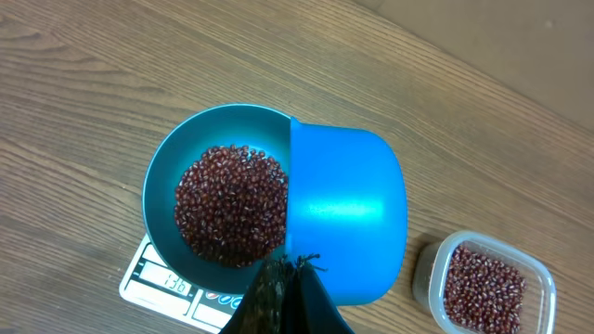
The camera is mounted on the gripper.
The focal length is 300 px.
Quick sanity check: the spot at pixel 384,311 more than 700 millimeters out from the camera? No
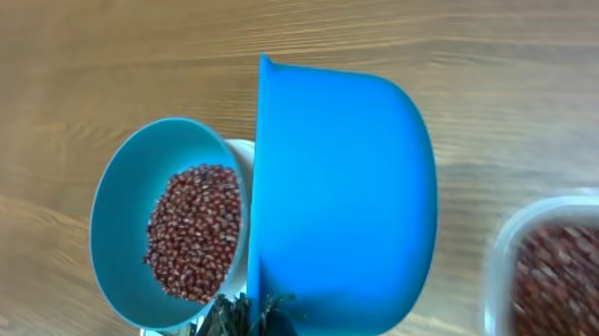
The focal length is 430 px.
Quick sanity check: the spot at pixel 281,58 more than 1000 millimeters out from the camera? No
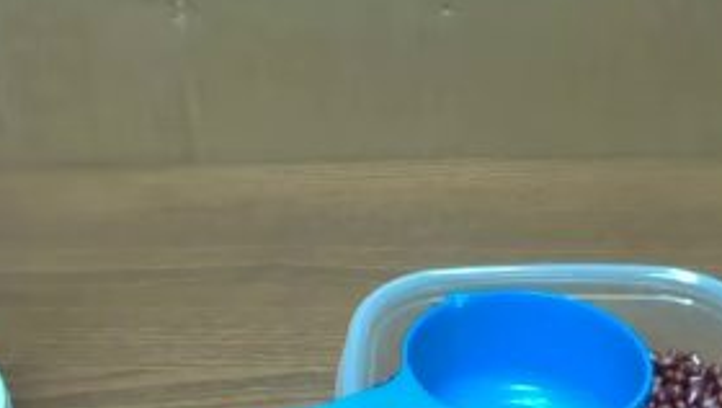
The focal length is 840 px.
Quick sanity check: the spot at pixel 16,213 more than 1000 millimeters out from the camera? No
